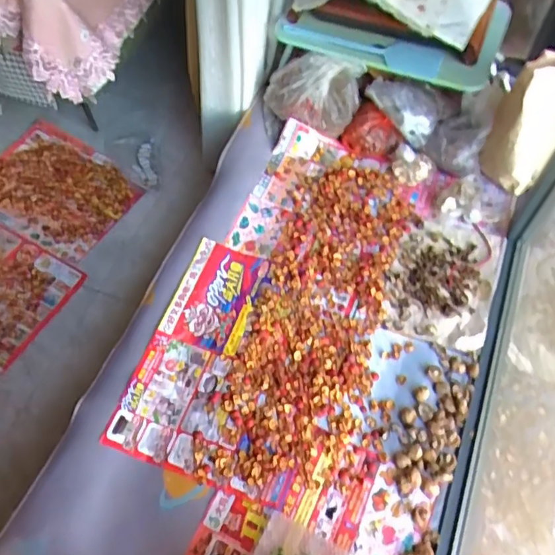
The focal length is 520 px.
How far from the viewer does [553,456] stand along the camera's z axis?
1.119 m

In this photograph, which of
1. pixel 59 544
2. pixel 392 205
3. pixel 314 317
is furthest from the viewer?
pixel 392 205

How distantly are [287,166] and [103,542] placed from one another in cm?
102.4

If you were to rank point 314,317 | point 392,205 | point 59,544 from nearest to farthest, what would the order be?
point 59,544
point 314,317
point 392,205

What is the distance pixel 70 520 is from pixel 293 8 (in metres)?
1.316

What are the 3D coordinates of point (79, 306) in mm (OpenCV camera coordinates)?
(-614, 89, 1625)

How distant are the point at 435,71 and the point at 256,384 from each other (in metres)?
0.960

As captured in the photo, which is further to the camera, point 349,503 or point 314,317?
point 314,317

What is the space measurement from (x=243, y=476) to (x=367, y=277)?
548 mm

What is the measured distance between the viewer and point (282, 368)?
1.209 metres

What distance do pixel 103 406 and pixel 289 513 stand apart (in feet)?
1.545

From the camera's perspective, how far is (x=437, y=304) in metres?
1.277

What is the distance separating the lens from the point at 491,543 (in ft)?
3.408

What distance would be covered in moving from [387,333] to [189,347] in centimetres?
47.1

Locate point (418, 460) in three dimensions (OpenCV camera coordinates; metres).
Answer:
(0.295, 0.382, 1.095)

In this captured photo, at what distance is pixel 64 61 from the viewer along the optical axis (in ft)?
5.589

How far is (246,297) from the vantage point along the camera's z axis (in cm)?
130.1

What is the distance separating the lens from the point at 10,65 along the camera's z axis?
1.762m

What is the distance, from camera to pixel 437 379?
3.883 feet

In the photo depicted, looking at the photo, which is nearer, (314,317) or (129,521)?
(129,521)

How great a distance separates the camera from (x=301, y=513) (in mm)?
1063

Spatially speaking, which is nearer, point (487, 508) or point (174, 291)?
point (487, 508)

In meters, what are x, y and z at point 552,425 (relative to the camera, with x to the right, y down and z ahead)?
(0.603, 0.324, 1.149)
